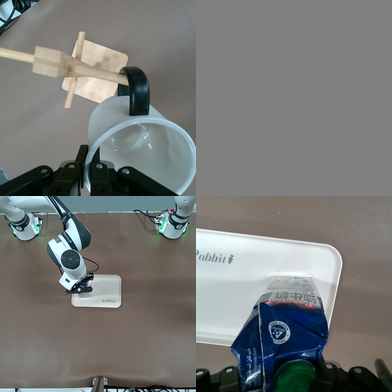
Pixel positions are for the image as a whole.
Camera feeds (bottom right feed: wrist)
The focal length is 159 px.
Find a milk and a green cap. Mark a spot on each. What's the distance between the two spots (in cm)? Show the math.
Milk: at (285, 326), depth ≈ 11.3 cm
Green cap: at (294, 377), depth ≈ 9.4 cm
Difference in the image plane ≈ 2.8 cm
Depth difference = 11.3 - 9.4 = 1.9 cm
Distance = √(difference in the image plane² + depth difference²) = √(2.8² + 1.9²) = 3.4 cm
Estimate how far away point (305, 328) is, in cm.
11.6
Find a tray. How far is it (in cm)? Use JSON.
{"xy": [214, 298], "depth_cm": 29.9}
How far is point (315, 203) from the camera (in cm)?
25.0
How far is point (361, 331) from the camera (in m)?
0.322
